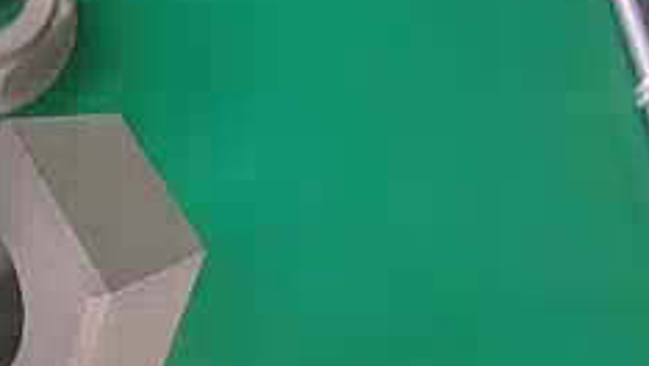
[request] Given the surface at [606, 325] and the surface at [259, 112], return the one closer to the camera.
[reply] The surface at [259, 112].
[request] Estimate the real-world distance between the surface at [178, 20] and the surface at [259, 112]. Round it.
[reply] 7 centimetres.
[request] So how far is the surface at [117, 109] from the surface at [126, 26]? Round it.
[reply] 4 centimetres.
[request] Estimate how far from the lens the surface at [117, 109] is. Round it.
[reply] 30 centimetres.
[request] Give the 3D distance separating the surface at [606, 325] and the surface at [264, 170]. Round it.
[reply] 29 centimetres.
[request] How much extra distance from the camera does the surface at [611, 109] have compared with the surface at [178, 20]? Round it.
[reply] 17 centimetres.
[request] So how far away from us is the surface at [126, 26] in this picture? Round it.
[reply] 30 centimetres.
